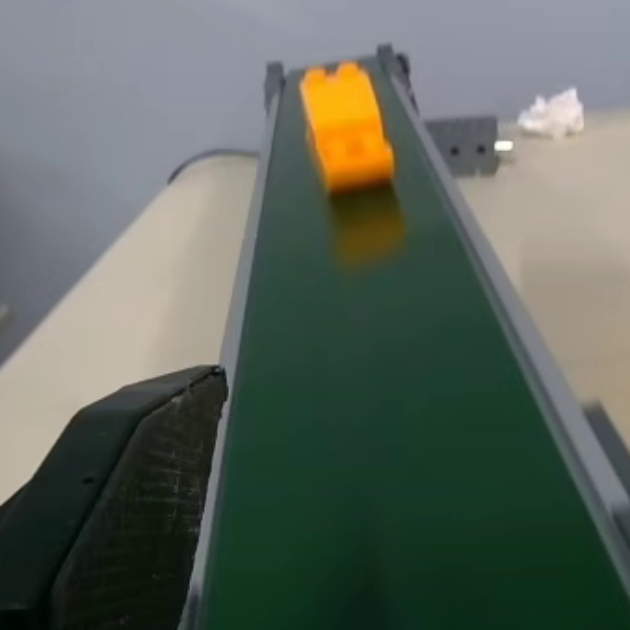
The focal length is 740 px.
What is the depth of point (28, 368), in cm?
39.0
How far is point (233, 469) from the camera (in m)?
0.165
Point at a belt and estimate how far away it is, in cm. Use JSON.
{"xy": [389, 476], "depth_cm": 15.9}
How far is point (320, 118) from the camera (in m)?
0.330
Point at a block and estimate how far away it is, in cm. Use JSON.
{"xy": [346, 127], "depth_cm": 32.8}
